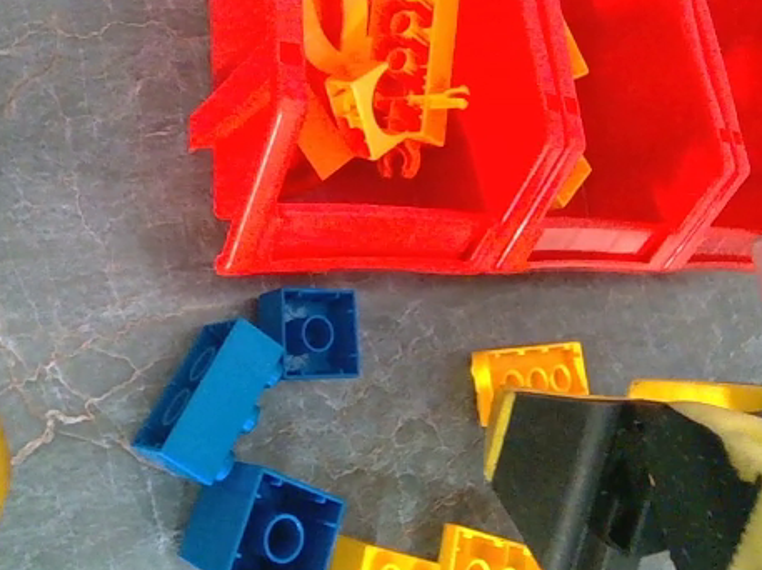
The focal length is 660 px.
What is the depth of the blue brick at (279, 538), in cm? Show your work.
Real size: about 4.5 cm
Edges: (194, 509), (330, 555)
Size in the image = sqrt((330 - 194)^2 + (555 - 509)^2) = 144 px
Depth = focal length * real size / size in the image = 660 * 4.5 / 144 = 20.6 cm
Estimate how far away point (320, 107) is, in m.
0.245
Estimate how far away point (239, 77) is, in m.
0.208
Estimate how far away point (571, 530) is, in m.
0.201
